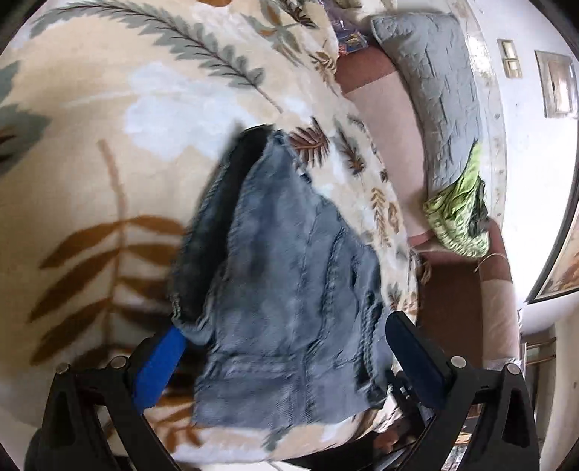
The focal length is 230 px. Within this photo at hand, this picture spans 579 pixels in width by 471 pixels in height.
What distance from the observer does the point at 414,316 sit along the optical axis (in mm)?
778

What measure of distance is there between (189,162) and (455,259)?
114.5cm

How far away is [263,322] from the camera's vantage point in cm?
12.0

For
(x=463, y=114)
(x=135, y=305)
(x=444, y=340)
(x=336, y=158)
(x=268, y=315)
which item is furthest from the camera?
(x=444, y=340)

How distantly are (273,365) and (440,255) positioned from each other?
1.06 m

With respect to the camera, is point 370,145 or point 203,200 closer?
point 203,200

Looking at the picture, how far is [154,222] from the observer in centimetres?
10.1

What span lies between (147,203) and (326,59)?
1.531ft

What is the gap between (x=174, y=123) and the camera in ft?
0.38

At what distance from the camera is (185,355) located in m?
0.10

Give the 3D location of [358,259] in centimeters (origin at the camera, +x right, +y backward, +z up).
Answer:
(7.5, -24.2, -2.5)

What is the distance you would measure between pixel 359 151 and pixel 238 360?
468 mm

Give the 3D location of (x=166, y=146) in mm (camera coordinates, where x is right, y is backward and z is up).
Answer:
(-69, -110, 51)

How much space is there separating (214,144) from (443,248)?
1056 millimetres

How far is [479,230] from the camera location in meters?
0.71

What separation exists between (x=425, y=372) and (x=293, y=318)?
92mm

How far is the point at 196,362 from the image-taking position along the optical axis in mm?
105

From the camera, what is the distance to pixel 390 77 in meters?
0.47

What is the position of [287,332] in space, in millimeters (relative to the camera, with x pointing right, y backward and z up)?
(-1, -134, -60)

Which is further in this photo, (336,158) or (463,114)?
(463,114)

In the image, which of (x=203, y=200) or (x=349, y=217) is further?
(x=349, y=217)

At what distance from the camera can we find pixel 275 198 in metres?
0.14

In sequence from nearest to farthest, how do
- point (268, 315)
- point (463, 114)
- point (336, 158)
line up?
point (268, 315)
point (336, 158)
point (463, 114)
